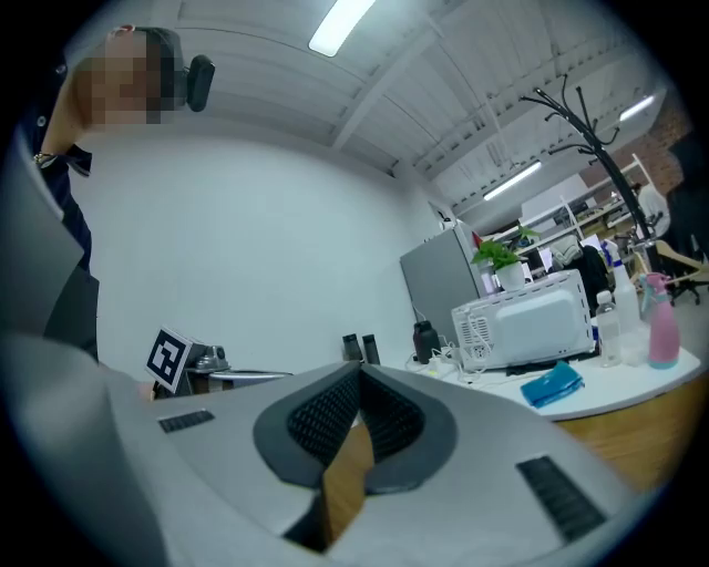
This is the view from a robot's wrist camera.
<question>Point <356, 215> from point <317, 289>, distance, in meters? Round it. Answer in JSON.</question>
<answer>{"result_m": 0.69}</answer>
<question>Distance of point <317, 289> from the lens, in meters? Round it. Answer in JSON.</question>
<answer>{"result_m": 0.85}</answer>
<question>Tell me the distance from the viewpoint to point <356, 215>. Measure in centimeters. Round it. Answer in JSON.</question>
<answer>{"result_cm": 123}</answer>
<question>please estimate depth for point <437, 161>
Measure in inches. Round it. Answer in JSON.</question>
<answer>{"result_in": 74}</answer>
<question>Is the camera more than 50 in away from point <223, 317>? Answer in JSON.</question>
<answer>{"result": false}</answer>
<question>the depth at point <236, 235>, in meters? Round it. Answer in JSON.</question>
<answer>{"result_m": 0.69}</answer>
